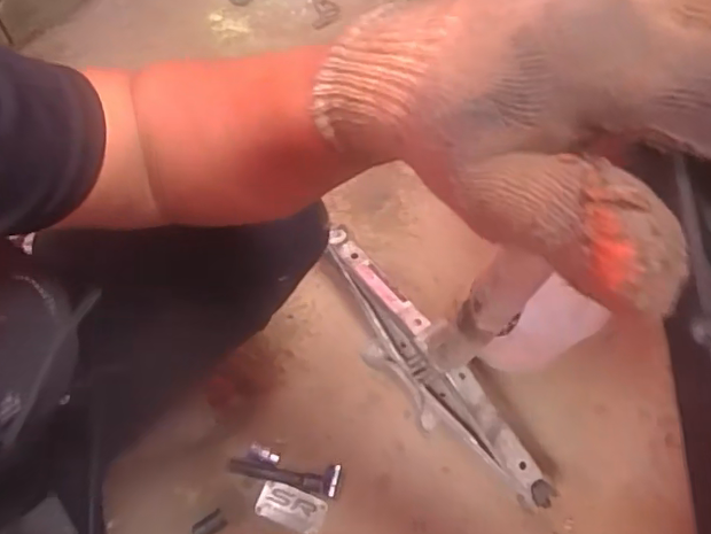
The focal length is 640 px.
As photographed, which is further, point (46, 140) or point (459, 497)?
point (459, 497)

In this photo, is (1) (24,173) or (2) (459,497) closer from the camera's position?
(1) (24,173)

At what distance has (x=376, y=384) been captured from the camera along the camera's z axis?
900 millimetres

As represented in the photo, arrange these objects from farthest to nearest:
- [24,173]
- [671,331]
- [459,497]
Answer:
[459,497], [24,173], [671,331]

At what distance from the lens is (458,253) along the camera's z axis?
100.0cm

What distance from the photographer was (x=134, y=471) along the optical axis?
799 millimetres

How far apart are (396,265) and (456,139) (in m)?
0.80

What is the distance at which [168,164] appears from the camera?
34.4 cm

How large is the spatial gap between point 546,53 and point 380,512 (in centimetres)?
76.3

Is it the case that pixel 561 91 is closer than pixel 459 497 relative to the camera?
Yes

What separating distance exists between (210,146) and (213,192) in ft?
0.09

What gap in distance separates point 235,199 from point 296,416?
58.5 cm

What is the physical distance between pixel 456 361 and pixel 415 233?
0.33 metres

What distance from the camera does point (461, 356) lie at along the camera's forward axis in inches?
28.18

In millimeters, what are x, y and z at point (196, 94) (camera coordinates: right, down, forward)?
(-81, -88, 327)

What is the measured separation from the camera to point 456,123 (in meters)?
0.18

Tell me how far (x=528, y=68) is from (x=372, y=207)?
33.50 inches

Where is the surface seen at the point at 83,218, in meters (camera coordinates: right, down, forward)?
(-0.152, -0.027, 0.360)

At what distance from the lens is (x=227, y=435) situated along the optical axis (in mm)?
836

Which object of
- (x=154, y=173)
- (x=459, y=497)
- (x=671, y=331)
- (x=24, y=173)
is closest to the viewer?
(x=671, y=331)

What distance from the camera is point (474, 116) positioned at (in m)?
0.17

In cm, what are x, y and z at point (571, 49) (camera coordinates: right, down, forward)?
(5.3, -5.3, 15.5)

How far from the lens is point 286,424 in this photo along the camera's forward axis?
860 mm
